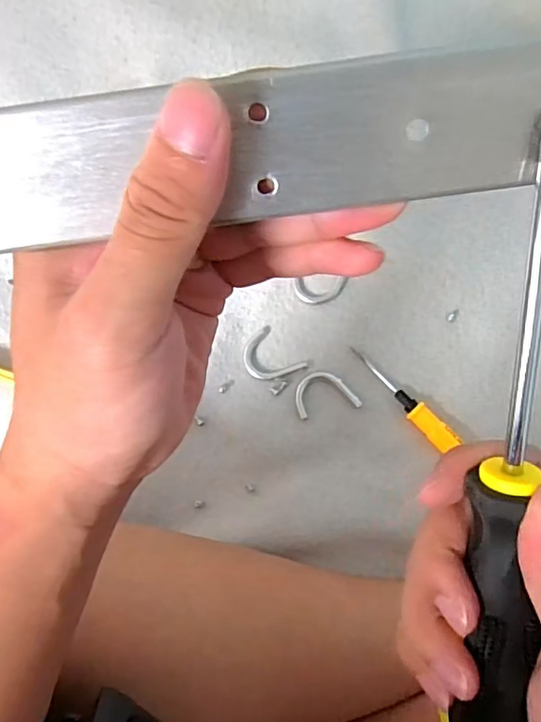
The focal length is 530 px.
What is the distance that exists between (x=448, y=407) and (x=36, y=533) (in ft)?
0.95

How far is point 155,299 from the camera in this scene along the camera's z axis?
0.13 metres

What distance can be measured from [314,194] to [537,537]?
108 millimetres

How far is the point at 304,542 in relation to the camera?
13.78 inches

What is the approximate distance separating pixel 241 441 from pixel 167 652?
0.15 m

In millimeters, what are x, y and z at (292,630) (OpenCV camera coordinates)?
(11, 141, 281)

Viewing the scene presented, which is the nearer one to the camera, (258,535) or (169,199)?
(169,199)

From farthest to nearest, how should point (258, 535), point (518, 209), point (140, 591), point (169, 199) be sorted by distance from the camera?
point (518, 209) → point (258, 535) → point (140, 591) → point (169, 199)

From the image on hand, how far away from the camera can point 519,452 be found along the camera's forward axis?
15.4 centimetres

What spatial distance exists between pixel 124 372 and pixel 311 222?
6.5 centimetres

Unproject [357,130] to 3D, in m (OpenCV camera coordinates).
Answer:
(0.021, -0.056, 0.131)

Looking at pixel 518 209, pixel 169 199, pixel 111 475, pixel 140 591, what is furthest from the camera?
pixel 518 209

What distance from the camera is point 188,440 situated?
38.0 centimetres

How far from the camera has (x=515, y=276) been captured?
15.37 inches

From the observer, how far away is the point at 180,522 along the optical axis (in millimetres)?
367

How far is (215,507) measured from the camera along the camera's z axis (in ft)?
1.20

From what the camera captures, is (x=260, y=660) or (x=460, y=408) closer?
(x=260, y=660)

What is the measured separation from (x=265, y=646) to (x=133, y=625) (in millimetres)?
69

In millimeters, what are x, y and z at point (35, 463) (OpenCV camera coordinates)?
(-68, 30, 154)

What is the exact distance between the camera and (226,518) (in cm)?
36.3

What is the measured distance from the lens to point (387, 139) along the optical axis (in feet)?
0.43

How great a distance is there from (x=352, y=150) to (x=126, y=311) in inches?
2.68

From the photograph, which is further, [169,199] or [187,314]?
[187,314]
